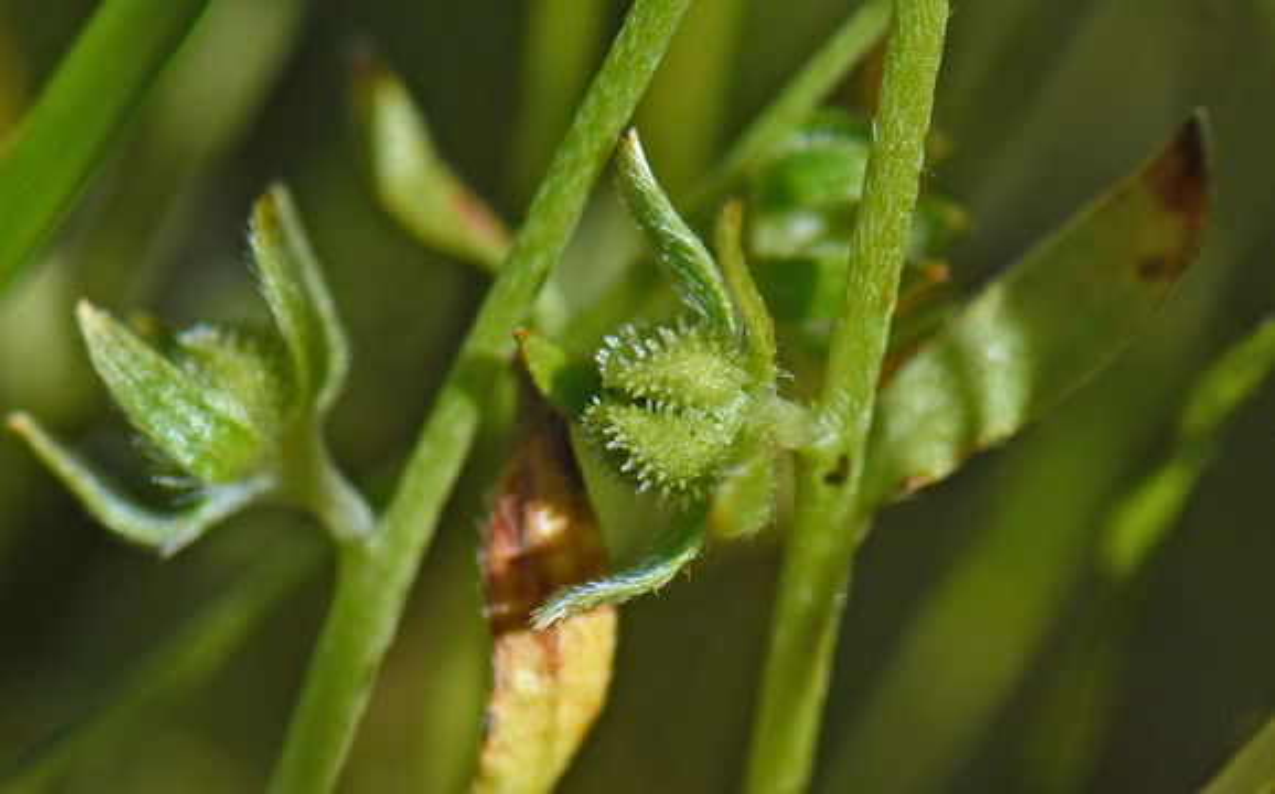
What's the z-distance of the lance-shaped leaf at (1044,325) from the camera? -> Relative to the camera, the lance-shaped leaf at (1044,325) sits at a depth of 0.062 m.
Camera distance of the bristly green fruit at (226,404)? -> Seen from the camera, the bristly green fruit at (226,404) lies at a depth of 0.060 m.
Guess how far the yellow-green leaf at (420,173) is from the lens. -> The camera sees the yellow-green leaf at (420,173) at a depth of 0.072 m.
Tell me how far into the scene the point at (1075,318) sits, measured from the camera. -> The scene depth at the point at (1075,318) is 0.061 m.
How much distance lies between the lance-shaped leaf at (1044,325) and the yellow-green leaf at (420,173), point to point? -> The lance-shaped leaf at (1044,325) and the yellow-green leaf at (420,173) sit about 0.019 m from each other.
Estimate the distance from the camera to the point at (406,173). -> The estimated depth of the point at (406,173) from the camera is 0.072 m.
